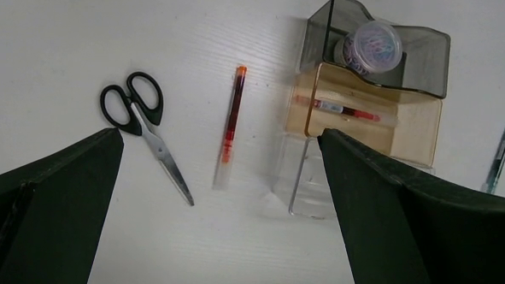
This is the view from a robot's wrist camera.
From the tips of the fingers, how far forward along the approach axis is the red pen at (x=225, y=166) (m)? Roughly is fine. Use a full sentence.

Depth-wise, along the approach, the red pen at (x=225, y=166) lies in front of the fingers by 0.10 meters.

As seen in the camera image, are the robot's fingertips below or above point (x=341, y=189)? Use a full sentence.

The robot's fingertips appear above point (x=341, y=189) in the camera image.

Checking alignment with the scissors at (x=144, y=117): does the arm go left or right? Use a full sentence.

Relative to the end effector, the scissors at (x=144, y=117) falls on the left.

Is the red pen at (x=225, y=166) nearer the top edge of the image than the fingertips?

No.

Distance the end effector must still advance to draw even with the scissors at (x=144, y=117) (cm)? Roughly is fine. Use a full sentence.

Along the tool axis, the scissors at (x=144, y=117) sits beyond the tool tip by 13 centimeters.

